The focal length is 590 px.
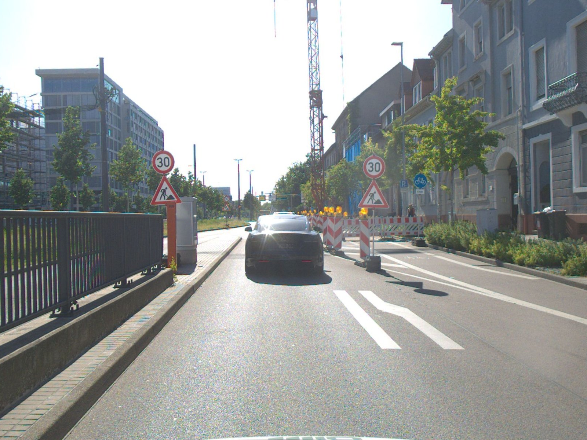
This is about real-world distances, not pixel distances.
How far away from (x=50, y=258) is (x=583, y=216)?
2052 cm

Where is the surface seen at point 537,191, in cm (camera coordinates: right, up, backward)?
(1048, 117, -2561)

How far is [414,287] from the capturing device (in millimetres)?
12334

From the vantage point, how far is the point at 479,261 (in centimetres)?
1813

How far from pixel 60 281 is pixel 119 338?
1087 mm

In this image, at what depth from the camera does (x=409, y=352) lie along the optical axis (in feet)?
22.5

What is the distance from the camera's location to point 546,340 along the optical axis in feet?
24.5

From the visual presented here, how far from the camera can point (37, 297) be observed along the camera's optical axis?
5.16 meters

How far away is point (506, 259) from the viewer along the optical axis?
17349 millimetres

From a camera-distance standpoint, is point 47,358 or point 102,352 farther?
point 102,352

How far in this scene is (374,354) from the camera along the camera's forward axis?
6.55 metres

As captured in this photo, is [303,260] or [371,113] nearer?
[303,260]

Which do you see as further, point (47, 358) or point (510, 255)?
point (510, 255)

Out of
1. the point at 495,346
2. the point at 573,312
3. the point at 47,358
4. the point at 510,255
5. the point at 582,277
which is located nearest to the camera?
the point at 47,358

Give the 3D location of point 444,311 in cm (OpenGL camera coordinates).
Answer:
(239, -139, -947)

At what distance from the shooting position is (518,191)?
2682 cm

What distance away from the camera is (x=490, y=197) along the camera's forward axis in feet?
100

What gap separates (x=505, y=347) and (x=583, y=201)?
16.8m

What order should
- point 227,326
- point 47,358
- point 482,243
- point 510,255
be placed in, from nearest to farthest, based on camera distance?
point 47,358 < point 227,326 < point 510,255 < point 482,243

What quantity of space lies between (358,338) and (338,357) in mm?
941

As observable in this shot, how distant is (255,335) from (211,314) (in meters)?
1.72

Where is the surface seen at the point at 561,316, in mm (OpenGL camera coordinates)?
(4158, -1422, -9263)

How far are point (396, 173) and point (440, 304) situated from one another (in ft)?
79.9
